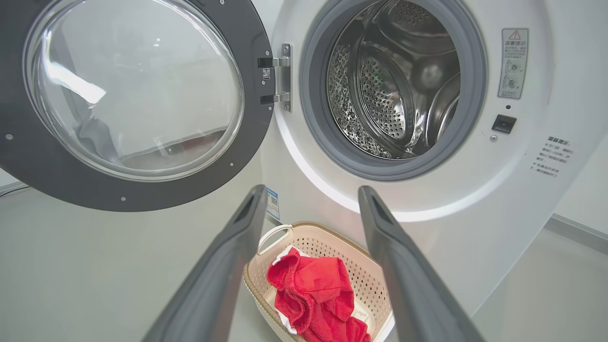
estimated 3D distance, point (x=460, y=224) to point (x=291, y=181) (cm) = 34.4
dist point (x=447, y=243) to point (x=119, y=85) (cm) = 50.9
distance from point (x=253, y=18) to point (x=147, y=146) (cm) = 26.1
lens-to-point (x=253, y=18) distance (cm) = 37.8
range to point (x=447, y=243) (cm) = 35.8
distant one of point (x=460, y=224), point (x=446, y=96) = point (x=446, y=96)
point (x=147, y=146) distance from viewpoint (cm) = 31.9
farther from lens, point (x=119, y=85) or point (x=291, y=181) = point (x=291, y=181)
